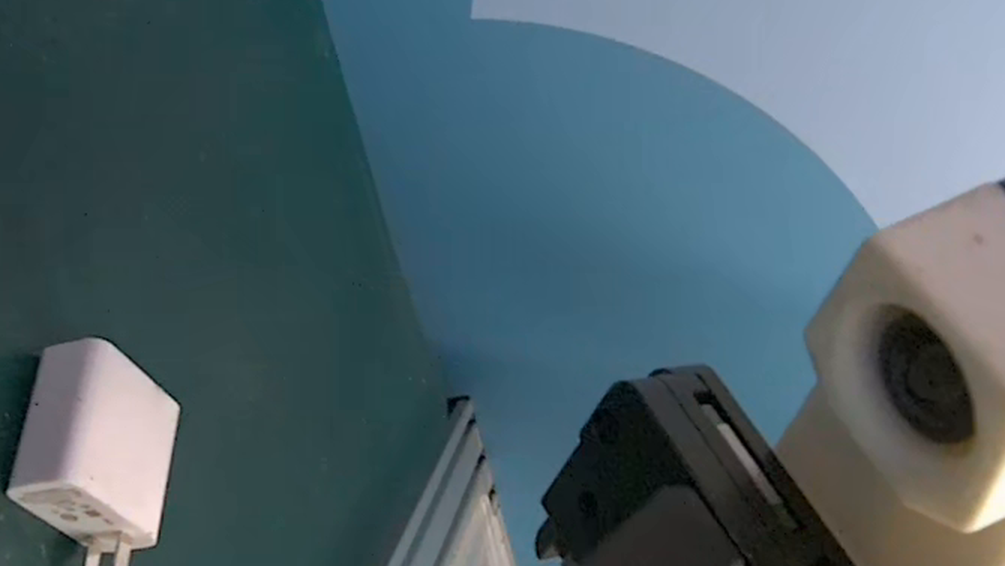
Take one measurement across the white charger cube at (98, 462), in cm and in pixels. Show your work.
True size ~ 4.9 cm
Edges: (20, 443), (167, 480)
Size in the image = sqrt((167 - 20)**2 + (480 - 443)**2) = 152 px
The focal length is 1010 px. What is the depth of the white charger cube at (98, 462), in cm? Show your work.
Depth = focal length * true size / size in the image = 1010 * 4.9 / 152 = 32.6 cm
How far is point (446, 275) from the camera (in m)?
0.686
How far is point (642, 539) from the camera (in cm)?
18.8
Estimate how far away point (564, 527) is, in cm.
23.8
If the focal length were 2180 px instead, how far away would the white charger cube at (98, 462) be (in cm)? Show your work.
Depth = focal length * true size / size in the image = 2180 * 4.9 / 152 = 70.3 cm
